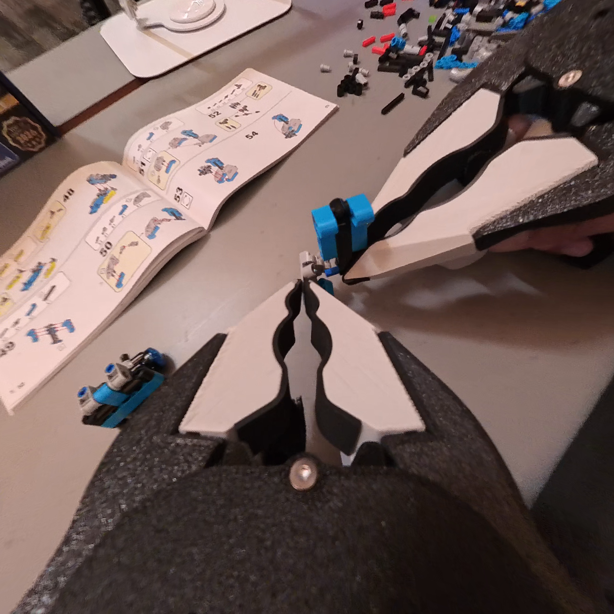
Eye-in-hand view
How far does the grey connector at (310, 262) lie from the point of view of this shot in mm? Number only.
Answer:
151
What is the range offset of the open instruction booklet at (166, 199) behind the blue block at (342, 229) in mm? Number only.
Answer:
112
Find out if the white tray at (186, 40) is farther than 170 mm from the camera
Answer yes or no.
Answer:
yes
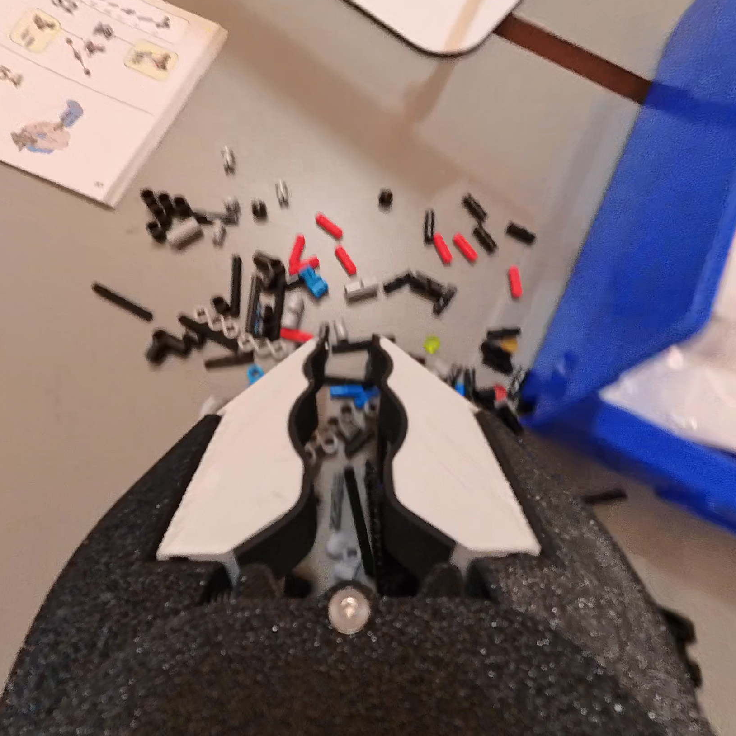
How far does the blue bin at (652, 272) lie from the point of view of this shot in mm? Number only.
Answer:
112
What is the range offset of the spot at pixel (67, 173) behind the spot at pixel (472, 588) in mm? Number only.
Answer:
119
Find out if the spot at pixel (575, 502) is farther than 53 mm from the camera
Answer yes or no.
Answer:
yes
